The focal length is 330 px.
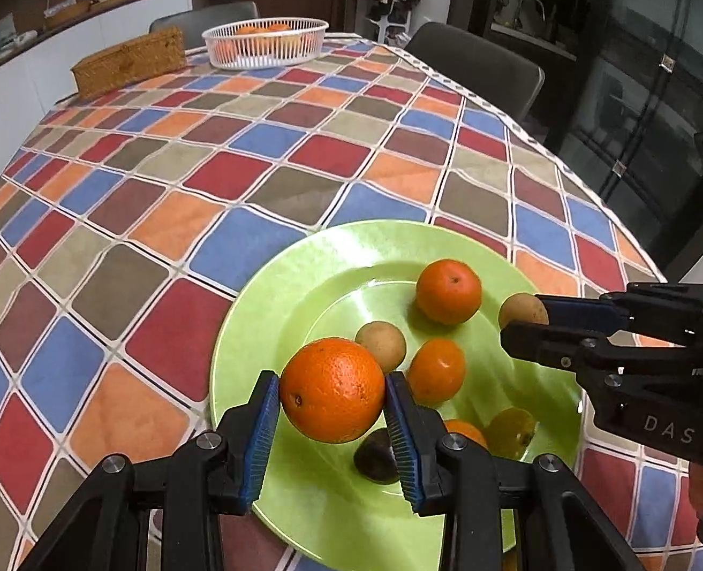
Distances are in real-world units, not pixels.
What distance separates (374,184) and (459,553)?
0.282 m

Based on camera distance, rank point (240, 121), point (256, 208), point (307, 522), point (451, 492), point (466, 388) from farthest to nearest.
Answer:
point (240, 121) → point (256, 208) → point (466, 388) → point (307, 522) → point (451, 492)

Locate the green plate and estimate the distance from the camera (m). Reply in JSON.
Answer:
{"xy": [281, 307], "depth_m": 0.185}

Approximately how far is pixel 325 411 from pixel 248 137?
1.063 ft

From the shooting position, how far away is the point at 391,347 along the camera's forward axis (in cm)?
16.6

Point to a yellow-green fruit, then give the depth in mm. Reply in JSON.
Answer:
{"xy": [512, 433], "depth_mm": 140}

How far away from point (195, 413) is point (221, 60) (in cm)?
63.2

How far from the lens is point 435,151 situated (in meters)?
0.342

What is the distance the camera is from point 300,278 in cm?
19.7

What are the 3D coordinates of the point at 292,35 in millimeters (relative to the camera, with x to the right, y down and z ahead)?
(-95, -441, 449)

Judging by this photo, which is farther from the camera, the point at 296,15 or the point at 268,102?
the point at 296,15

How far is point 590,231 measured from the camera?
299 millimetres

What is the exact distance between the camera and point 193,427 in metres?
0.151

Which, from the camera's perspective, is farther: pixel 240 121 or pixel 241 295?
pixel 240 121

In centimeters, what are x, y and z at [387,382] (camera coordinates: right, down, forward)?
(1.3, 3.4, 11.1)

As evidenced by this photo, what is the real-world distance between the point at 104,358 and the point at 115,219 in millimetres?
143

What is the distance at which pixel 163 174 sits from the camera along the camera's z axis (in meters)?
0.280

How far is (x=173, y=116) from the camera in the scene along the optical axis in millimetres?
367

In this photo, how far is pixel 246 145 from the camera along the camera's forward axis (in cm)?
31.7
